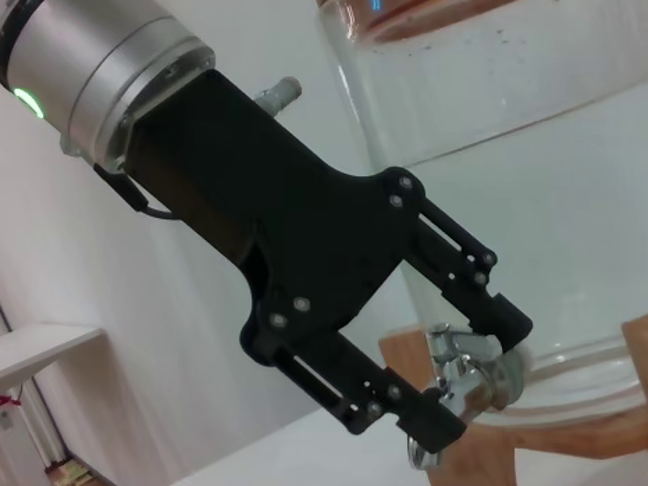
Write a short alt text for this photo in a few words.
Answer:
Black robot gripper at a glass dispenser's tap
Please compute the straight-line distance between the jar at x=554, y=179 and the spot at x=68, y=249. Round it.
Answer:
1.7 m.
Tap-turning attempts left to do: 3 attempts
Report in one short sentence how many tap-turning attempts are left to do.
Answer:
There are 3 attempts left to do.
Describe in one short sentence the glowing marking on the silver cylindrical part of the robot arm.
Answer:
It is a small, curved green light.
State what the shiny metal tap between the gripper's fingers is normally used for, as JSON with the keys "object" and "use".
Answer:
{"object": "tap", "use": "dispensing liquid from a container"}
